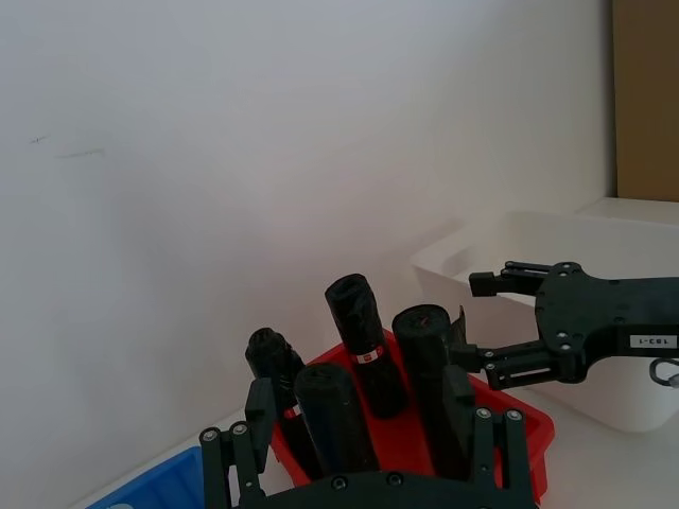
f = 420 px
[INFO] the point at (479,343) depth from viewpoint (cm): 48
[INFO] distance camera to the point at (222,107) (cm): 47
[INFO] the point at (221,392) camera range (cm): 52
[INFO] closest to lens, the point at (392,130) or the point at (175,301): point at (175,301)
